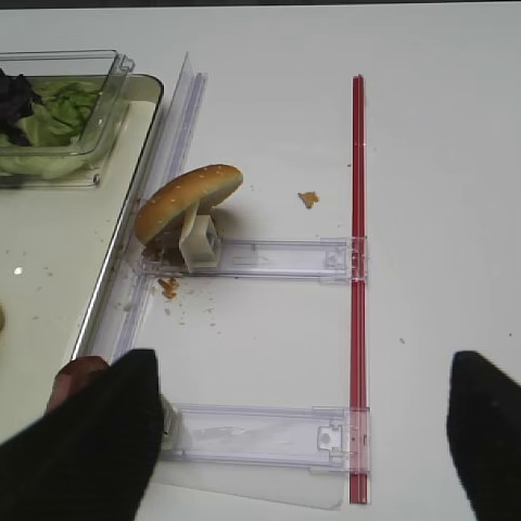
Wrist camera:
Checking alignment with the red strip: does the arm go left or right? right
